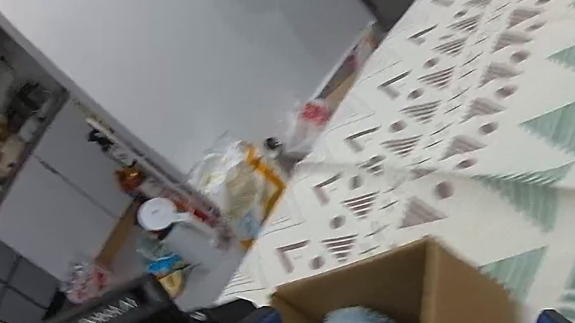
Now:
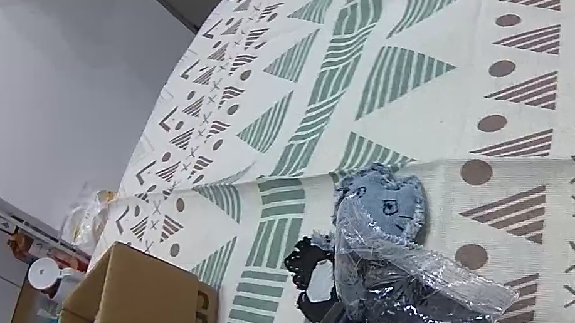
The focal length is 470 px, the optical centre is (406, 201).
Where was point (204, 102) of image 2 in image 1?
[453, 74]
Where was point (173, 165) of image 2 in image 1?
[409, 138]
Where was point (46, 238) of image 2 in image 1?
[164, 177]
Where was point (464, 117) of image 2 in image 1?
out of view
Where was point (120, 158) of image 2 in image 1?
[265, 111]
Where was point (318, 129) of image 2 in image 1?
out of view
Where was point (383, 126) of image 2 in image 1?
out of view
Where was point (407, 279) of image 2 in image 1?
out of view
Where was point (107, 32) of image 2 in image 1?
out of view
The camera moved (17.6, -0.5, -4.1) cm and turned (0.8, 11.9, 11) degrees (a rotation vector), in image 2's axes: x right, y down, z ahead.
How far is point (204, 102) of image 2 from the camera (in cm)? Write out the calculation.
Same point in image 1: (453, 74)
Lens distortion: too large to triangulate
Depth by eye ≈ 54.1 cm
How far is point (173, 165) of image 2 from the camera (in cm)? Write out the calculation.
Same point in image 1: (409, 138)
Lens distortion: too large to triangulate
Depth by eye ≈ 52.0 cm
